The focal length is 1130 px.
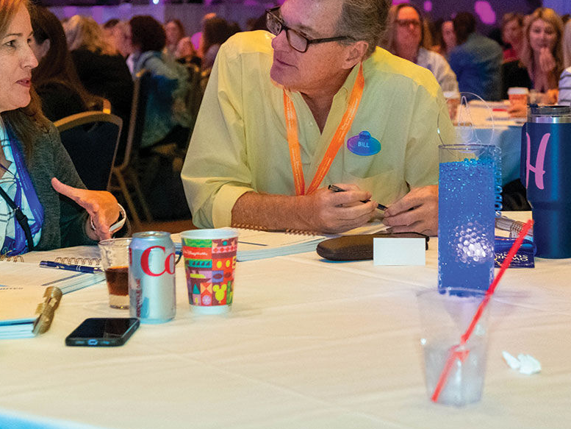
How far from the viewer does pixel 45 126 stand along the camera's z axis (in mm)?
2548

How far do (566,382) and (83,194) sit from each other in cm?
130

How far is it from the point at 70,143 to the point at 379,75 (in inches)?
44.6

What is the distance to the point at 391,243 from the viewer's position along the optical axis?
2.03 m

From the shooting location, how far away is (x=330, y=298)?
1.78 meters

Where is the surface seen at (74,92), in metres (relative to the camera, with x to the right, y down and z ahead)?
(-0.76, -0.44, 4.12)

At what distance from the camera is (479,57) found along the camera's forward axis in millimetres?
8338

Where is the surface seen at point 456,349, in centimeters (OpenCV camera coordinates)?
(18, 15, 122)

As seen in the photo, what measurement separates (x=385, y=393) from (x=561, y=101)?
15.2 ft

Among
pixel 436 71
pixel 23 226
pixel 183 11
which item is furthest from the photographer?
pixel 183 11

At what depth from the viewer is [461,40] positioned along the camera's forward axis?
8.81 metres

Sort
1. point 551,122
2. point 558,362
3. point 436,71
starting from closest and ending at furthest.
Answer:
point 558,362 → point 551,122 → point 436,71

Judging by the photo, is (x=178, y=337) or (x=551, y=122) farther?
(x=551, y=122)

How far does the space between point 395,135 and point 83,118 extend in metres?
1.13

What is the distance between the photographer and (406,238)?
6.70ft

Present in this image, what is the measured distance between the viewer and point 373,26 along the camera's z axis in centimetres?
264

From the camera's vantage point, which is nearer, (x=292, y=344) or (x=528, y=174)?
(x=292, y=344)

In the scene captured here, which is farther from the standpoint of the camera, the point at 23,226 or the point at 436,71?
the point at 436,71

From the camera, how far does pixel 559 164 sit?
6.60 feet

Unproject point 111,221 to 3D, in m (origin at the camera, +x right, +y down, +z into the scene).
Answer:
(-0.35, 0.01, 2.30)

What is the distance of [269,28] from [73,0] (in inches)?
540

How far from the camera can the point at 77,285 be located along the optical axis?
1885mm

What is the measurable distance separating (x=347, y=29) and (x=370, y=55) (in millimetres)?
174
